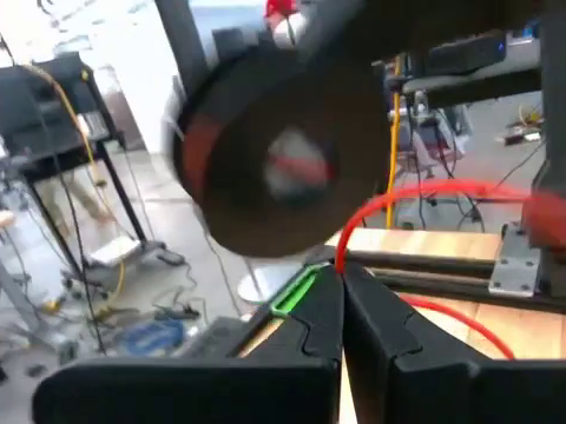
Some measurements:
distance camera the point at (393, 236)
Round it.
about 2 feet
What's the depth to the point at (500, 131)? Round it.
about 10 feet
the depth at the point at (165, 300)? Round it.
about 7 feet
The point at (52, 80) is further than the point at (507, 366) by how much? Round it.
about 7 feet
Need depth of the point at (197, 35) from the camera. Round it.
about 5 feet
